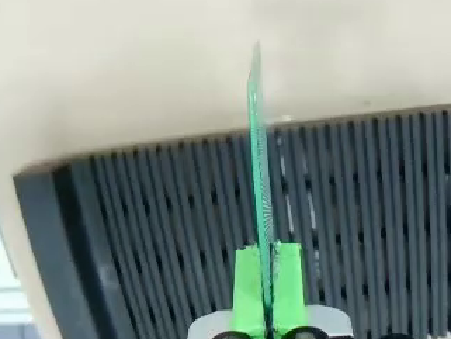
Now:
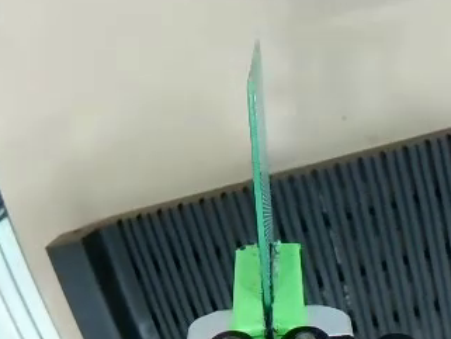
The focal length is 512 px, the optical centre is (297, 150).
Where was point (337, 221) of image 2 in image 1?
[319, 185]
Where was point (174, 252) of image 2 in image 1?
[146, 196]
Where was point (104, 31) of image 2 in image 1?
out of view
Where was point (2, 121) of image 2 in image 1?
out of view
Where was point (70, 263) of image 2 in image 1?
[36, 197]
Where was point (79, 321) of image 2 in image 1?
[38, 258]
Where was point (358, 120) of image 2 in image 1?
[354, 83]
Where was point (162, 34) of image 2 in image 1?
out of view
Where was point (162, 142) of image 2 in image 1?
[147, 80]
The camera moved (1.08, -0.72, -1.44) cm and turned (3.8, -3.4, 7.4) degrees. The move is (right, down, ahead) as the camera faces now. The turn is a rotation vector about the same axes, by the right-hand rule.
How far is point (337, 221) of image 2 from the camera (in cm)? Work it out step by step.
Same point in image 1: (319, 185)
Lens distortion: small
Corrected for the turn = (319, 185) rotated by (-3.8, 3.4, -7.4) degrees = (356, 214)
Parallax in x = 356 − 337 = 19 px
Pixels from centre = 356 − 297 = 59 px
Depth = (focal length × move right − pixels from centre × move ahead) ÷ parallax = (512 × 1.08 − 59 × (-1.44)) ÷ 19 = (552.96 − (-84.96)) ÷ 19 = 637.92 ÷ 19 = 33.6 cm
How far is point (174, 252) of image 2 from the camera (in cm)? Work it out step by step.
Same point in image 1: (146, 196)
Lens distortion: too large to triangulate
Estimated depth ≈ 34.9 cm
